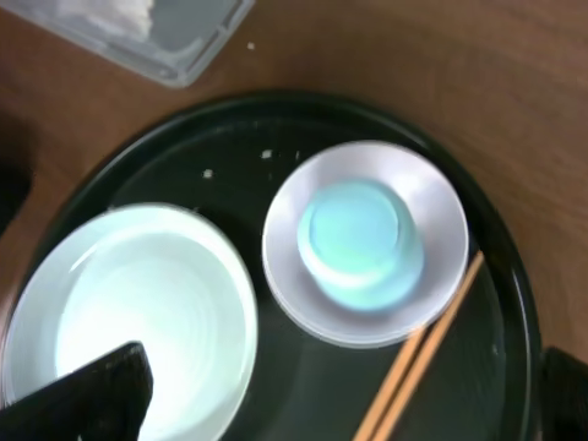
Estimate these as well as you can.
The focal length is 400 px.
<question>If this photo were cropped to just its left half, would most of the small white bowl @ x=141, y=281 survive the crop?</question>
<answer>yes</answer>
<question>Pulling the small white bowl @ x=141, y=281 to centre it in the picture: is the trailing edge its left or right side?</question>
<answer>left</answer>
